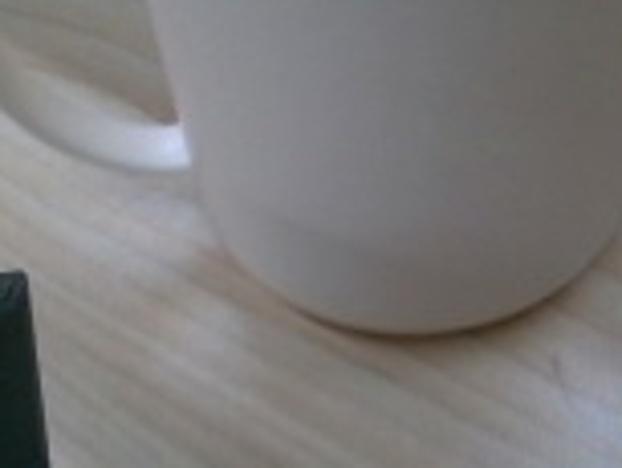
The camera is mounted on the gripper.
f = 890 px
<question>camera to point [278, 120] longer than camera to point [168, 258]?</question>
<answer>nope</answer>
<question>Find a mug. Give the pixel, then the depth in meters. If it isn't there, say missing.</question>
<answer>[404, 54], 0.11 meters</answer>
